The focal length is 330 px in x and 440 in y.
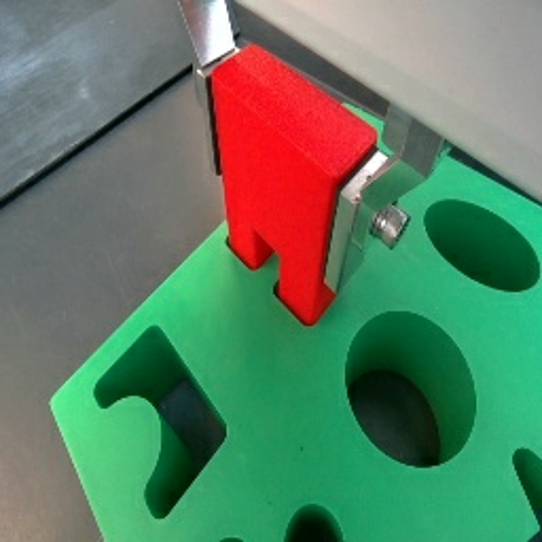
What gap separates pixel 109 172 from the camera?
31.7cm

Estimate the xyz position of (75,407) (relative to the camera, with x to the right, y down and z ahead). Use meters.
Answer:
(-0.088, 0.048, 0.153)

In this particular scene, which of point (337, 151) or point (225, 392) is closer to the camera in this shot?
point (337, 151)

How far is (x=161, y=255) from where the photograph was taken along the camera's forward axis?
0.853ft

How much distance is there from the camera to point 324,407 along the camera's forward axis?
13.7 centimetres

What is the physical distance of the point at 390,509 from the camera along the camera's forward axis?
11.6cm

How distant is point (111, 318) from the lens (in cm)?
23.8

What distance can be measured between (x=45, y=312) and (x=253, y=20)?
327 mm

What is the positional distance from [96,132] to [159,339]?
24.7 centimetres

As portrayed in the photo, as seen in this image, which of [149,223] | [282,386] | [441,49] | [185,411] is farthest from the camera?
[149,223]

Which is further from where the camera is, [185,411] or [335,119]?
[185,411]

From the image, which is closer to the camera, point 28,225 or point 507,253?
point 507,253

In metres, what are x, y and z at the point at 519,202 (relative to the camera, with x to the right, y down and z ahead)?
(0.139, -0.028, 0.178)

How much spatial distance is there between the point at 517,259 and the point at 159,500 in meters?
0.199

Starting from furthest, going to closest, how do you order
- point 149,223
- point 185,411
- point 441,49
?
point 149,223 > point 185,411 > point 441,49

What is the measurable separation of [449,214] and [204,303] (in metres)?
0.145

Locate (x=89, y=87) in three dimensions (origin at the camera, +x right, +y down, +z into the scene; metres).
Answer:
(-0.182, -0.143, 0.341)

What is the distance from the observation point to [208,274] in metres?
0.178

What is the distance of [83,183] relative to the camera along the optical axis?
1.032 feet

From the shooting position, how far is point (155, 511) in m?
0.131

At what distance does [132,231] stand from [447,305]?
0.235m

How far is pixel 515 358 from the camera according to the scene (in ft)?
0.445
